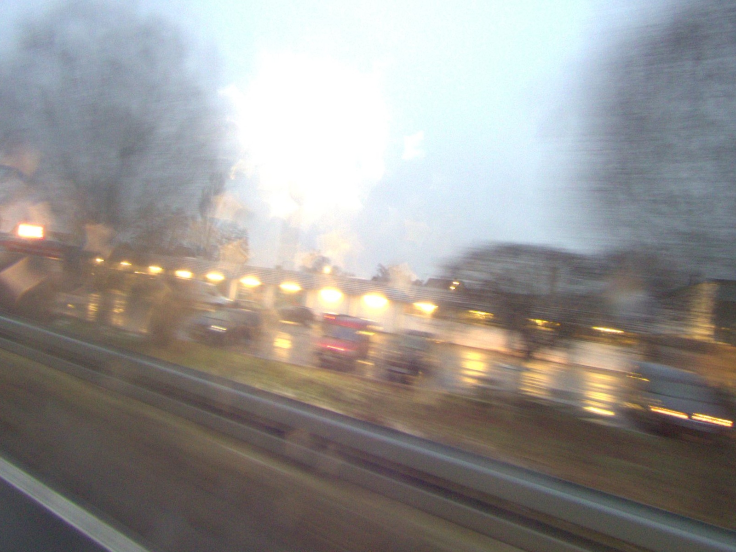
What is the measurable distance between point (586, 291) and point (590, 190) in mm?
11287

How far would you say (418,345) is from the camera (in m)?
15.7

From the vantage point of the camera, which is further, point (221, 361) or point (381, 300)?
point (381, 300)

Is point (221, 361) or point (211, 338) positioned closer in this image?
point (221, 361)

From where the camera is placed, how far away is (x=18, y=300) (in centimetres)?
1887

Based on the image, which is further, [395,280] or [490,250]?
[395,280]

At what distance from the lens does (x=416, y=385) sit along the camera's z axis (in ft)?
50.7

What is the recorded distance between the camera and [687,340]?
4621mm

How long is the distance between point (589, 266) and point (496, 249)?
27.1ft

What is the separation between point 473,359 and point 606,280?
3723 centimetres

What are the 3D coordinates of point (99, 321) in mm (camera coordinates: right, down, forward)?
(-5804, 947, 9494)

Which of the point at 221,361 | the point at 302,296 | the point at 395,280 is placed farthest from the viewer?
the point at 302,296

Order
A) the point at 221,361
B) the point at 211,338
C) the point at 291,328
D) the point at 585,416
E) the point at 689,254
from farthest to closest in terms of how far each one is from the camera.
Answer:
the point at 291,328
the point at 211,338
the point at 221,361
the point at 585,416
the point at 689,254

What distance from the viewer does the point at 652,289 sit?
15.0 ft

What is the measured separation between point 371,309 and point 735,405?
40.9m

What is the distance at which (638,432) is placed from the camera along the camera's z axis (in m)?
13.2

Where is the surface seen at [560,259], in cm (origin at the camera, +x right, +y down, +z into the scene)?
(527, -43, 1284)

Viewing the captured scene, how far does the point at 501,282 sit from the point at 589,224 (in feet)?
32.9

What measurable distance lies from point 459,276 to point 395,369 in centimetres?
377

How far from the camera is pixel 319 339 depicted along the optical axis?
16.5 meters

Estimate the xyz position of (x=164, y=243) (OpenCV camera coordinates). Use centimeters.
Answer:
(-480, -73, 1047)

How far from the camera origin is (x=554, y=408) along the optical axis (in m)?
15.0

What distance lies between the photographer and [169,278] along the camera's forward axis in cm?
1689
